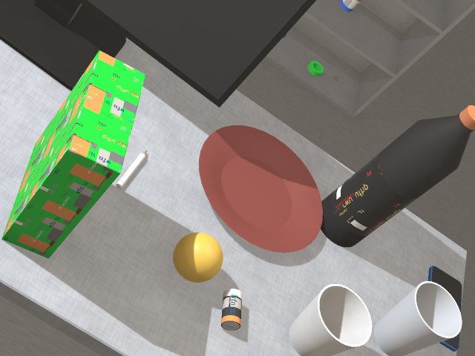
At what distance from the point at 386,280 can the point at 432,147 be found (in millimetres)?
277

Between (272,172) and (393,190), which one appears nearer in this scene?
(393,190)

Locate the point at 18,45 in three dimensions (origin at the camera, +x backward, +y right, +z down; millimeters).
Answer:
(-1221, -306, -185)

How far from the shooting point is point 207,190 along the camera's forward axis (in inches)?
49.56

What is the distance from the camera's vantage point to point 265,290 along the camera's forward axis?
124.3cm

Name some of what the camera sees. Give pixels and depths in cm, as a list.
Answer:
- plate (260, 188): 134.3 cm
- cup (338, 319): 123.7 cm

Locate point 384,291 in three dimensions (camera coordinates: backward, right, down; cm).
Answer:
(-137.8, 23.1, 17.9)

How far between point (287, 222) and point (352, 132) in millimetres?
1706

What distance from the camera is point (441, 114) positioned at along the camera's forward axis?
3.368m

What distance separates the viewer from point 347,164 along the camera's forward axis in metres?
2.886

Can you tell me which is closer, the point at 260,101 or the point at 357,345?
the point at 357,345

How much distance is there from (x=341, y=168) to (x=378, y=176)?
20.8 centimetres

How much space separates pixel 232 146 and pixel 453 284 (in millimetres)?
450

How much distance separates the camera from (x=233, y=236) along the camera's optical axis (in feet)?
4.151

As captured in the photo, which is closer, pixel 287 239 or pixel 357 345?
pixel 357 345

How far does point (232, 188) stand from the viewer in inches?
51.61

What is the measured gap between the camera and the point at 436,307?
4.278ft

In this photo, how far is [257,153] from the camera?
1.377 meters
